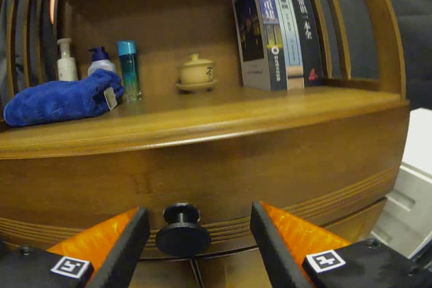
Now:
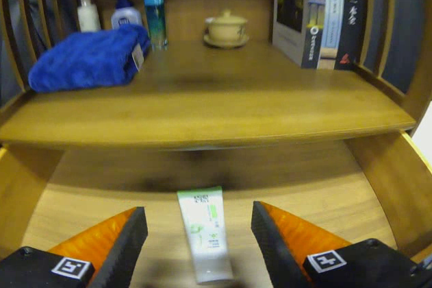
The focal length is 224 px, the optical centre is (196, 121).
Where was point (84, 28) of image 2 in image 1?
[62, 78]
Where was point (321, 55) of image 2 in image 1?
[288, 75]
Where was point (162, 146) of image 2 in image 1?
[121, 147]
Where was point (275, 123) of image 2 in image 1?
[247, 117]
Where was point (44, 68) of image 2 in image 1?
[20, 101]
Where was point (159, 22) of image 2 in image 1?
[133, 73]
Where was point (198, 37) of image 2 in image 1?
[171, 87]
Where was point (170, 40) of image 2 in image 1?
[144, 92]
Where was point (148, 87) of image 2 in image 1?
[117, 115]
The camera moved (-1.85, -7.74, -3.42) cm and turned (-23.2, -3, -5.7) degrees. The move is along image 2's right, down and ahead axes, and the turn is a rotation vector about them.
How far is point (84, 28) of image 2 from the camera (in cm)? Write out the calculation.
Same point in image 1: (62, 78)
Lens distortion: too large to triangulate
Depth ≈ 41.2 cm
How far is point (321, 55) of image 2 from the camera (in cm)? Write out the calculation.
Same point in image 1: (288, 75)
Lens distortion: too large to triangulate
Depth ≈ 31.6 cm
